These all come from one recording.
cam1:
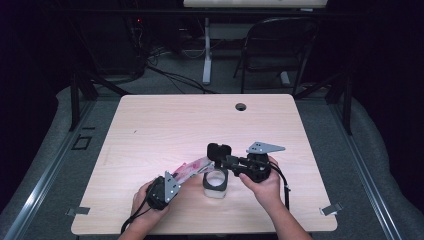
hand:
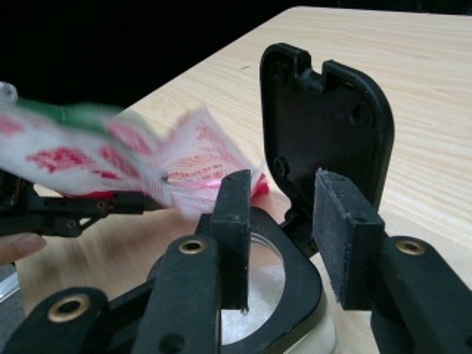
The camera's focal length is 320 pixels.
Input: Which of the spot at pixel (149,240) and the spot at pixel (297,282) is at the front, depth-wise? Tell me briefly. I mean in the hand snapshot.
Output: Should be the spot at pixel (297,282).
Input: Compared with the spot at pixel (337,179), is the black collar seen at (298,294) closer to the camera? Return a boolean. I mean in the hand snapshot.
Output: False
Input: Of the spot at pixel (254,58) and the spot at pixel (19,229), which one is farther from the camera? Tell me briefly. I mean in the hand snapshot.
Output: Looks like the spot at pixel (254,58).
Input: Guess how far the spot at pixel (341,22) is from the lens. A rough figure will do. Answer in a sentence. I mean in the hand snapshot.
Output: I'd estimate 50cm.
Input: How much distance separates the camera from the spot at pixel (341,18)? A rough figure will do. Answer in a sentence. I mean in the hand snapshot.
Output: I'd estimate 52cm.
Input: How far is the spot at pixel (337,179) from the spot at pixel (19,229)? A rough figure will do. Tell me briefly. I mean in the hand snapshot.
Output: roughly 21cm
